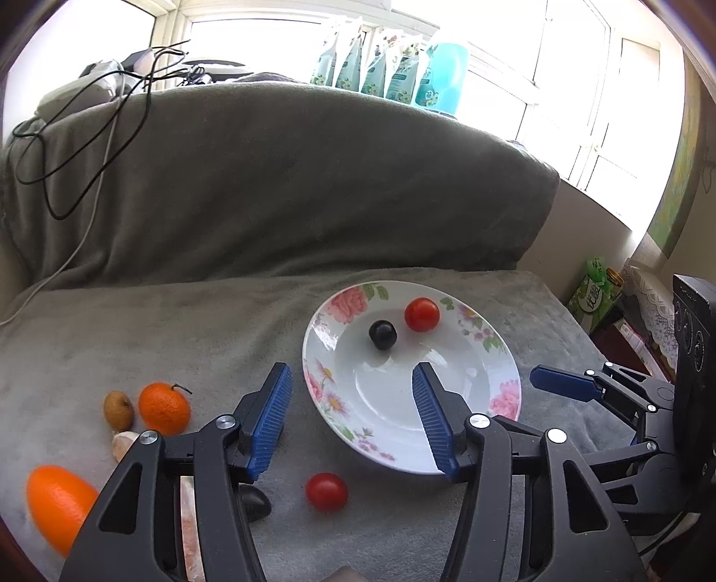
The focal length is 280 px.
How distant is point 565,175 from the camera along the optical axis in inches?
50.16

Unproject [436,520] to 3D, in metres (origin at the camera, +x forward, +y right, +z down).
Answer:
(0.127, 0.053, 0.142)

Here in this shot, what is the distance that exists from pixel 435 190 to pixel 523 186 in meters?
0.16

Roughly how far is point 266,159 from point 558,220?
0.51 metres

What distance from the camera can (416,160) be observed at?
0.889 ft

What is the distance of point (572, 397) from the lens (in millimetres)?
141

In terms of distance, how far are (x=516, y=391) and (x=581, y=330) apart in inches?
10.23

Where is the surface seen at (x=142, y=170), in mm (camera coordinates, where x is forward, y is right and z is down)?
(187, -203, -123)

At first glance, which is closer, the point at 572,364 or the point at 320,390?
the point at 320,390

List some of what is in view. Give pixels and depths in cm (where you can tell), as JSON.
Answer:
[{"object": "white flowered plate", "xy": [501, 394], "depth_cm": 19.0}, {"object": "brown fruit", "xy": [119, 410]}, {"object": "orange fruit", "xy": [56, 506]}, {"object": "small red tomato", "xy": [327, 491], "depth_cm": 12.4}, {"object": "dark plum", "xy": [383, 335], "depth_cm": 21.9}, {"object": "tangerine", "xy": [164, 408], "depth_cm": 12.8}]

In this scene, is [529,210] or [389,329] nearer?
[389,329]

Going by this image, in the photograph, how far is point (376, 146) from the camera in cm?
25.0

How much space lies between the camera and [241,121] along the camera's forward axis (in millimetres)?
196

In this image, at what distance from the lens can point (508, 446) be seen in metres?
0.06

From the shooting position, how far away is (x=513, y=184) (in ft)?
1.05

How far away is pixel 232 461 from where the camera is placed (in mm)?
63

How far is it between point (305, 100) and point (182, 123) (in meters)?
0.12

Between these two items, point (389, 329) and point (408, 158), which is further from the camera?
point (408, 158)
